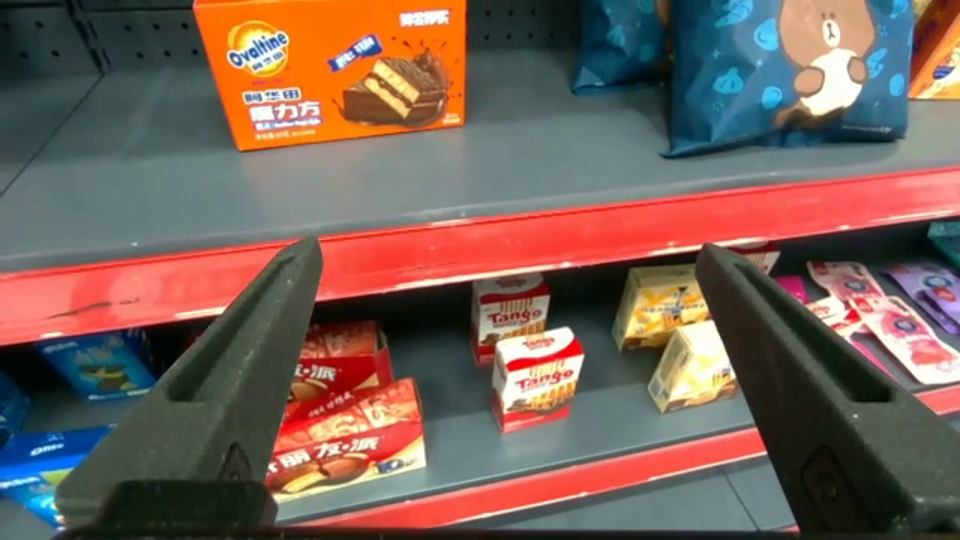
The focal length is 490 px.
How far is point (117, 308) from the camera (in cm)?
29.2
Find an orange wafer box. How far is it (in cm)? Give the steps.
Pixel: (512, 299)
Opposite edges: (471, 318), (545, 318)
Apparent size = 545 − 471 = 74 px
True size ≈ 10.2 cm
Depth = focal length × true size ÷ apparent size = 490 × 10.2 ÷ 74 = 67.5 cm
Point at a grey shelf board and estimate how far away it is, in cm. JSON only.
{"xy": [138, 186], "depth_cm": 34.1}
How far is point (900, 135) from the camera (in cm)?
38.6
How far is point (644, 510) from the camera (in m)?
0.79
